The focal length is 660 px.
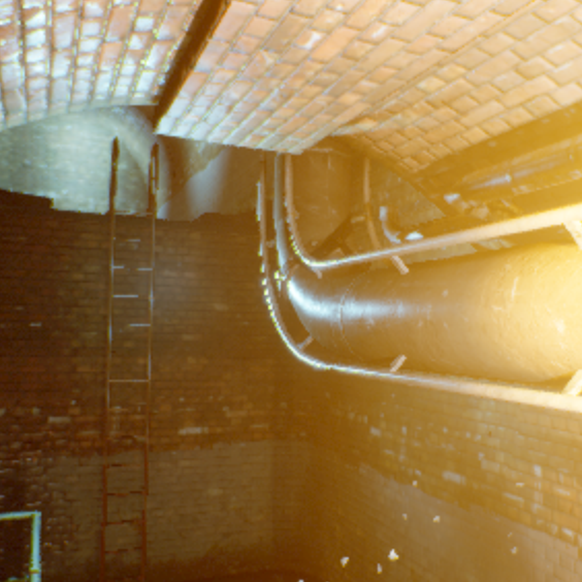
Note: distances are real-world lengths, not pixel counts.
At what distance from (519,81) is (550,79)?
13 centimetres

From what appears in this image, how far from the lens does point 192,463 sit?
8.02 metres

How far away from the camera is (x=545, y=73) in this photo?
249 cm

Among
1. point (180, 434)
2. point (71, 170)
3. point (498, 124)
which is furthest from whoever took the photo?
point (71, 170)

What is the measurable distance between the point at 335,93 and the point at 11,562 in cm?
665

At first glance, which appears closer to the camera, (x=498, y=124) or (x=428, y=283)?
(x=428, y=283)

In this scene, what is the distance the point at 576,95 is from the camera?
8.28ft

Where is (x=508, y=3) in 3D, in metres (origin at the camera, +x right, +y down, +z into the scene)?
(0.67, -0.87, 1.99)

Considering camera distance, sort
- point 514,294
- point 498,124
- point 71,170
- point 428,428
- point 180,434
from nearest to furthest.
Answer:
1. point 514,294
2. point 498,124
3. point 428,428
4. point 180,434
5. point 71,170

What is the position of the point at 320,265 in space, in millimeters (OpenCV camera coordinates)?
(165, -120, 3267)

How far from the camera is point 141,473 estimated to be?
7.82 metres

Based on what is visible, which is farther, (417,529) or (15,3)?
(417,529)

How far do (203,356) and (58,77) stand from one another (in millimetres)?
5563

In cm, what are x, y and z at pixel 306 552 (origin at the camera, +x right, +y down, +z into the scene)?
(23, 327, 812)

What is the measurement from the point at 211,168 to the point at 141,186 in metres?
8.87

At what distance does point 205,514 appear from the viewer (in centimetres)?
804

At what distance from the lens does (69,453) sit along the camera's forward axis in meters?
7.58

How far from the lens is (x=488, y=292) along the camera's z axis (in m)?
2.04

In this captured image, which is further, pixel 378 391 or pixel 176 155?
pixel 176 155

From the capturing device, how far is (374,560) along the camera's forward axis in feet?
22.0

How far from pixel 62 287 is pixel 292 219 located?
183 inches

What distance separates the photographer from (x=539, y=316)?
1.80 m

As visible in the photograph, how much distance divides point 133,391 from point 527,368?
21.3 feet
